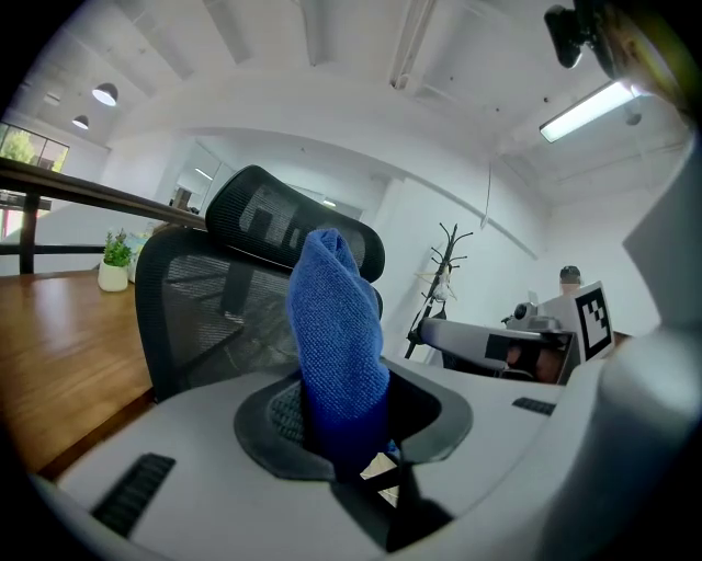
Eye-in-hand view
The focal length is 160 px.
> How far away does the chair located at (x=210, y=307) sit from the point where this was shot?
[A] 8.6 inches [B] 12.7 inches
[A] 8.6 inches
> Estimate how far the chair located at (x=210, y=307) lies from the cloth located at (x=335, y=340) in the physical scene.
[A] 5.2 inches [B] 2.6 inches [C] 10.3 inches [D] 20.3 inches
[C] 10.3 inches
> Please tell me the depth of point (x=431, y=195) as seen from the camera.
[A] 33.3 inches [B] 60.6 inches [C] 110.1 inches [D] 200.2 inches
[B] 60.6 inches
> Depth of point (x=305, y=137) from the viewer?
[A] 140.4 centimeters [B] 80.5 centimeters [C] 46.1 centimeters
[A] 140.4 centimeters
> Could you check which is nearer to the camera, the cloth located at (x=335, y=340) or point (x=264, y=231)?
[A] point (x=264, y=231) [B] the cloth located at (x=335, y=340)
[B] the cloth located at (x=335, y=340)
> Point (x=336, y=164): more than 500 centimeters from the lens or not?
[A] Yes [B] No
[B] No
